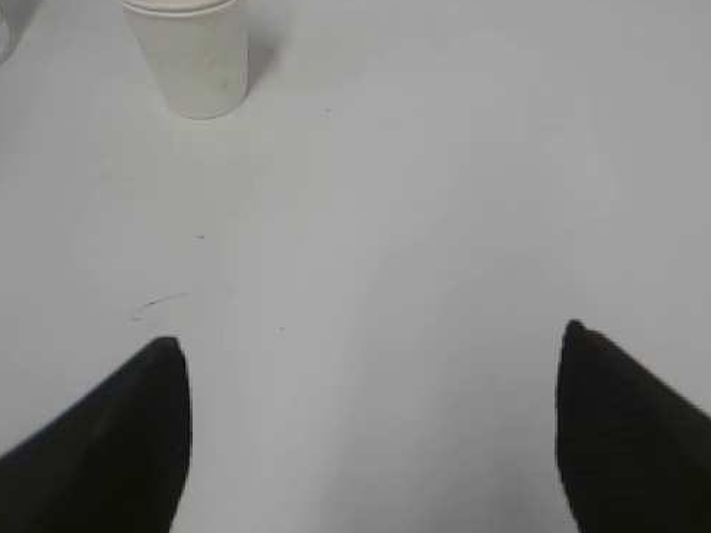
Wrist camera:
Which direction along the image's vertical axis must the gripper shift to point at the cup?
Up
Would the gripper still be short of the cup after advancing 60cm in the direction it points? True or false?
False
How far sideways must you move the gripper to be aligned with the cup? Use cm. Round it.
Left 9cm
